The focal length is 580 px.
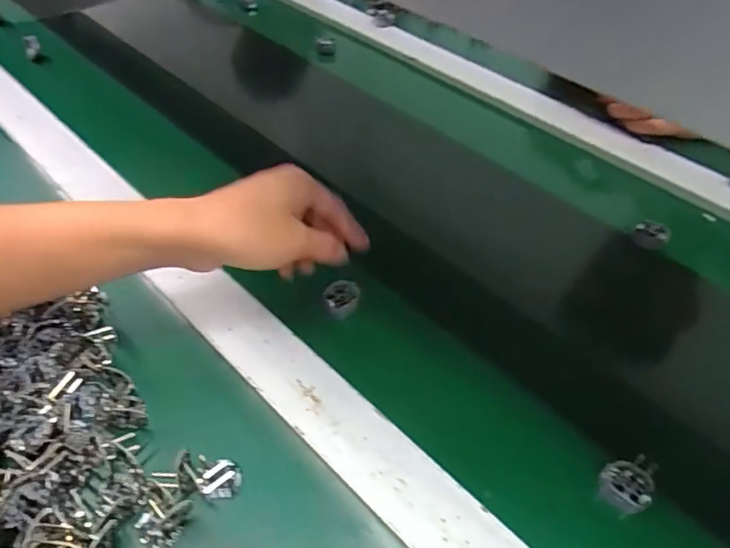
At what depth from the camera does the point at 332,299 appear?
1.475 feet

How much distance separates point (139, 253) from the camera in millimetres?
347

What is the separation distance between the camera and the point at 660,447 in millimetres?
846

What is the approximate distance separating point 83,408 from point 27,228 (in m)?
0.109

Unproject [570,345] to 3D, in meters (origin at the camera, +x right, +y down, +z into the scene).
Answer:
(0.350, 0.122, 0.994)

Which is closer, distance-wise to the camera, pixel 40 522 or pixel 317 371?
pixel 40 522

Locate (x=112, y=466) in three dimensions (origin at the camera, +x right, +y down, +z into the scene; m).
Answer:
(-0.150, 0.115, 0.333)

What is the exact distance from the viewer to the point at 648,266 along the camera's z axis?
90.9cm

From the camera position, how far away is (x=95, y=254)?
335 millimetres

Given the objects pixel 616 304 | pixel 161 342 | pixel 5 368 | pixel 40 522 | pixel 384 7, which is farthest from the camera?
pixel 616 304

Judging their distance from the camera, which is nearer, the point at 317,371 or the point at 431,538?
the point at 431,538

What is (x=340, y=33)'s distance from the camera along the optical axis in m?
0.808

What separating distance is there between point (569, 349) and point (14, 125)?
0.869 metres

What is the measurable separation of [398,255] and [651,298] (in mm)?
404

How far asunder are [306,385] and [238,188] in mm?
138

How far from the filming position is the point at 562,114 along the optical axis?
698 millimetres

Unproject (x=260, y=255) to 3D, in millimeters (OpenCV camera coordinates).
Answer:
(-68, -12, 374)

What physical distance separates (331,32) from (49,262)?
60.3 centimetres

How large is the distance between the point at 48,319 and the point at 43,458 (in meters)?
0.116

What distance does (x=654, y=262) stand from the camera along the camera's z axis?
0.904 meters

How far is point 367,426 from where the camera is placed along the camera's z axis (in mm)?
365

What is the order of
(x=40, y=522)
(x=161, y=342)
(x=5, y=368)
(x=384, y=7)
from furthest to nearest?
(x=384, y=7) → (x=161, y=342) → (x=5, y=368) → (x=40, y=522)

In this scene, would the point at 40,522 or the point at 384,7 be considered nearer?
the point at 40,522
